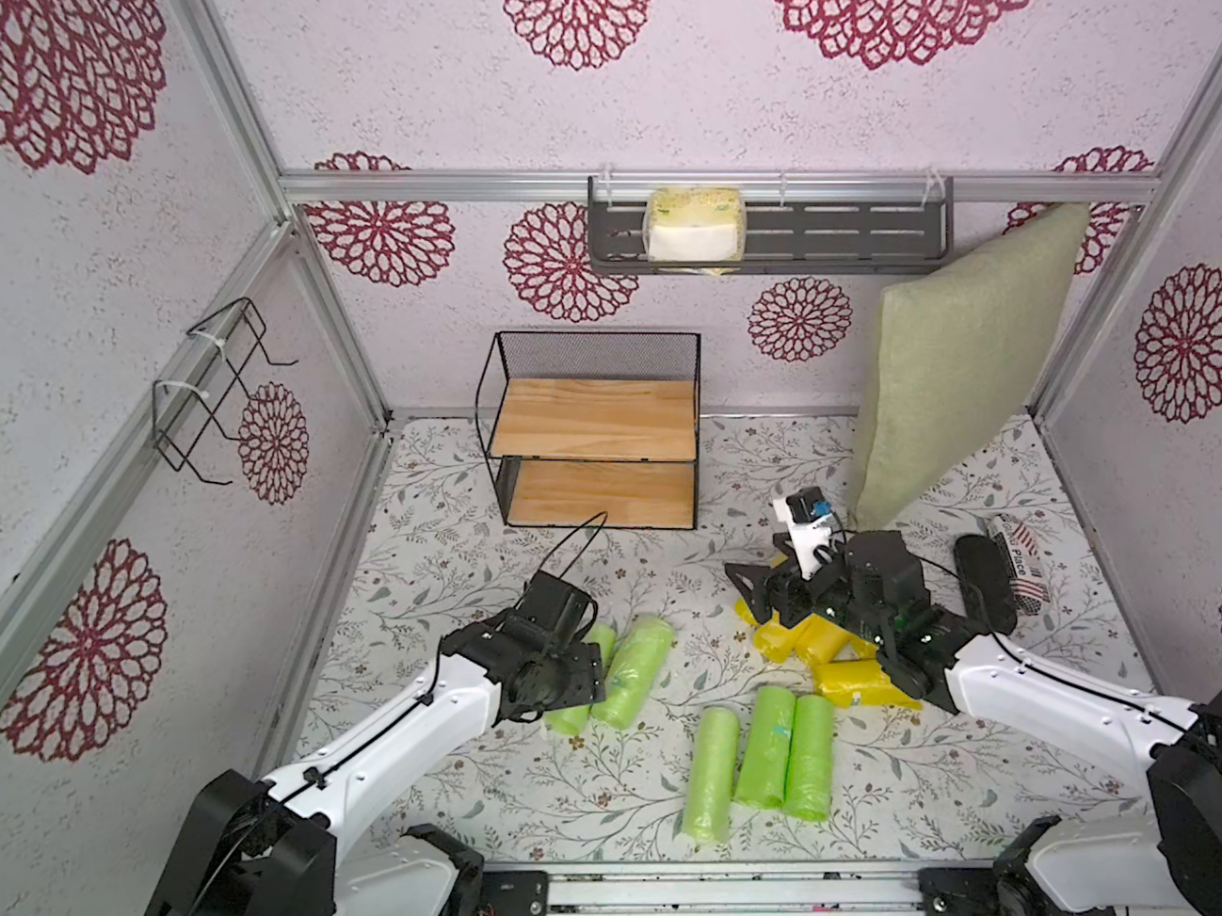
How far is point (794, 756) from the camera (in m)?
0.831
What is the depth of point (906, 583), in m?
0.632
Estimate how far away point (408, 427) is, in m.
1.225
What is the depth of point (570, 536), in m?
1.080
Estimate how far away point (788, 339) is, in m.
1.185
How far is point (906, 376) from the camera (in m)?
0.878
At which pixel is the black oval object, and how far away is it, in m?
(990, 555), 1.024 m
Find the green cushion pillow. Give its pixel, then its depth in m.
(962, 340), 0.859 m
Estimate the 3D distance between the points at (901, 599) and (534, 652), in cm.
33.5
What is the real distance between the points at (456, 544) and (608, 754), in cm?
40.1
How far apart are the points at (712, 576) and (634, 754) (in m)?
0.276
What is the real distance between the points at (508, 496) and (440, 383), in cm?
29.6
